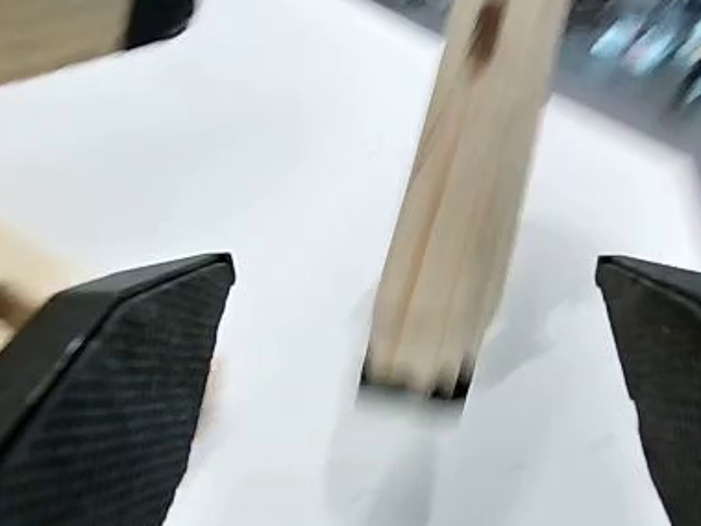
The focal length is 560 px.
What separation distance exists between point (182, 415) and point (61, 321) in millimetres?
26

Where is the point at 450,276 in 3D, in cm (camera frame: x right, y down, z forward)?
(3.1, 0.4, 16.8)

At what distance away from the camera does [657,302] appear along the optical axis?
0.240 feet

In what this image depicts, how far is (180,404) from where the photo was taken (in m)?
0.09

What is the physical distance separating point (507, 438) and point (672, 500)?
6.65 inches

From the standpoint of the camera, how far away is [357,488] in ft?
0.65

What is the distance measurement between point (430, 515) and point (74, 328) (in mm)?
164

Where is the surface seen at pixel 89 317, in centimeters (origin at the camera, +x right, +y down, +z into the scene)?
(-2.9, 0.6, 6.7)

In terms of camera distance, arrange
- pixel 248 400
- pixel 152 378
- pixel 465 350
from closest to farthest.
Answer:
1. pixel 152 378
2. pixel 465 350
3. pixel 248 400

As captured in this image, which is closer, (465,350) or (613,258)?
(613,258)

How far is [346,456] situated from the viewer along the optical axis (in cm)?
20.5

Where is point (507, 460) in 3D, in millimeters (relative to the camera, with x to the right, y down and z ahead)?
(64, 79, 225)

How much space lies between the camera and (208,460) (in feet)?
0.63

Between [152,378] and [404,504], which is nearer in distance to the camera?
[152,378]

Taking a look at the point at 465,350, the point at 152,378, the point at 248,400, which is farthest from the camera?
the point at 248,400

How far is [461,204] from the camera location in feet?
0.56

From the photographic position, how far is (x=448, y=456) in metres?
0.22

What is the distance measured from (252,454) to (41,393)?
14.8cm

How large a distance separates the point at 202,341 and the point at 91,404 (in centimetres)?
3.0

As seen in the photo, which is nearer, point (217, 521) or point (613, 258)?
point (613, 258)

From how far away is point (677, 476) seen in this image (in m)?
0.07

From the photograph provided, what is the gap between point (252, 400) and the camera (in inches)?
8.38

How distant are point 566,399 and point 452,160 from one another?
0.500 feet
